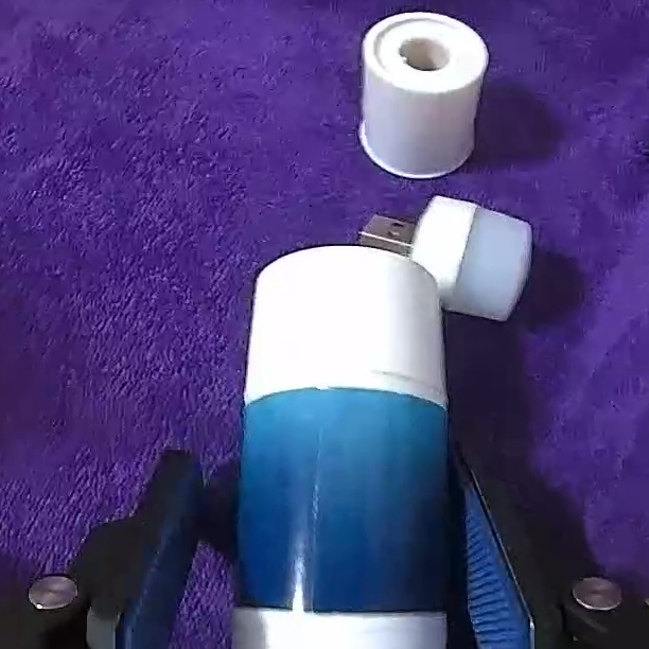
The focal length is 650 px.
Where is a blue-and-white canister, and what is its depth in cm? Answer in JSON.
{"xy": [344, 515], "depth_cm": 9.2}
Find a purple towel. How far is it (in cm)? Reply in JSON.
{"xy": [2, 295], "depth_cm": 15.1}
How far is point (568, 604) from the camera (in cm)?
7.4
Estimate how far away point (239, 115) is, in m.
0.17
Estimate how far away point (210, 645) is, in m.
0.11
